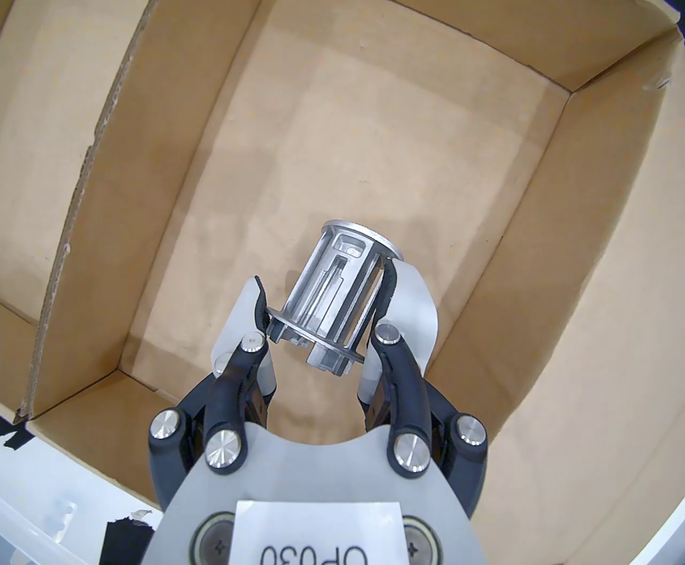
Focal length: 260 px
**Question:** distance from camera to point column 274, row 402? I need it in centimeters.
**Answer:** ~17.9 cm

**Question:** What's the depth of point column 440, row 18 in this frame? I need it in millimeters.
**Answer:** ~140 mm

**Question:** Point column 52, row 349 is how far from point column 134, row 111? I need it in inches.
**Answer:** ~5.0 in

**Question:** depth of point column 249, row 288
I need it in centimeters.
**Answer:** ~11.5 cm

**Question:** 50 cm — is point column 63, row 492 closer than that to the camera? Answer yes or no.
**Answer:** yes

